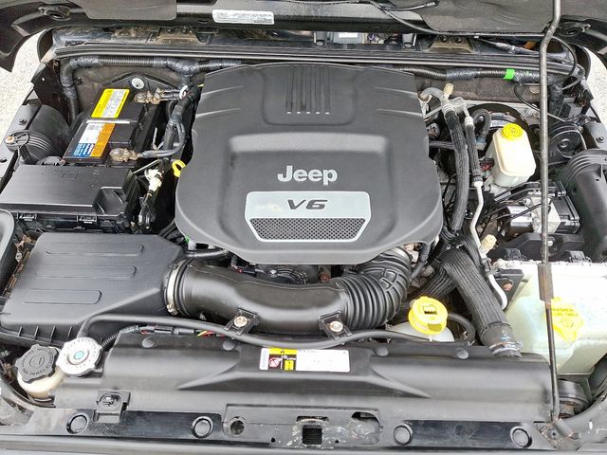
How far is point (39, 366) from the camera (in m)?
0.715
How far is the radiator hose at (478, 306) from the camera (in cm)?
84.7
